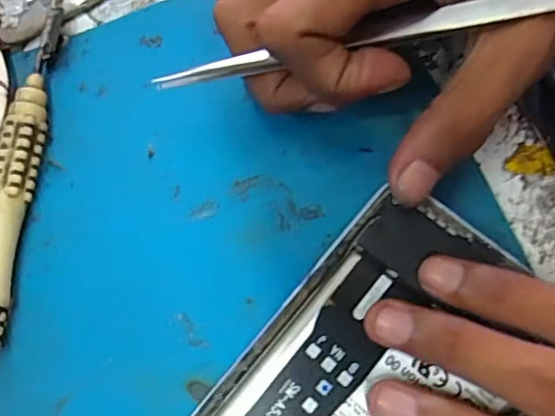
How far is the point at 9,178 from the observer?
0.579ft

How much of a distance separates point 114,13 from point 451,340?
161 millimetres

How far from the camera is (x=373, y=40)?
0.525 ft

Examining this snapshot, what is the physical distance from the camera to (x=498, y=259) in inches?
6.54

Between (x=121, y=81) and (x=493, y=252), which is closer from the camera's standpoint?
(x=493, y=252)

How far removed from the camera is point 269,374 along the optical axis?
0.16 meters

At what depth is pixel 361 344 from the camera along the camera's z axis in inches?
6.32

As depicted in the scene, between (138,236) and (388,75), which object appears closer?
(388,75)

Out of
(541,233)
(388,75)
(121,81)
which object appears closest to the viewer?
(388,75)

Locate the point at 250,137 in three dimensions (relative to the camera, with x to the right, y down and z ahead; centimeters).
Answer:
(-0.9, -2.3, 19.0)

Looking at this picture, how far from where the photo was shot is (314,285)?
16.7cm

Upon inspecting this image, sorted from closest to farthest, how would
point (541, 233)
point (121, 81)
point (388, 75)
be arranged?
point (388, 75) → point (541, 233) → point (121, 81)

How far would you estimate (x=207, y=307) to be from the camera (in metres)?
0.18

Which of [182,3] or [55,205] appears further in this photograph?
[182,3]

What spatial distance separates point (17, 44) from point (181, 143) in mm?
72

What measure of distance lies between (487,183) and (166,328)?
0.11 metres

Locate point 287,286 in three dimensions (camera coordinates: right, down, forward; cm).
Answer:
(0.3, 2.4, 17.4)

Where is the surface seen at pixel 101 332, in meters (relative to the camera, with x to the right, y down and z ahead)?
(-0.053, 0.038, 0.175)

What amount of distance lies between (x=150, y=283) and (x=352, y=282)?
6.3 cm

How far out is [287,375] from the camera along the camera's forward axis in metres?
0.16

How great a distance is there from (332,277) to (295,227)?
0.072ft

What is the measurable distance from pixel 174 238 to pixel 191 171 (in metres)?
0.02

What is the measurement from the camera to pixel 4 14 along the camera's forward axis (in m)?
0.20
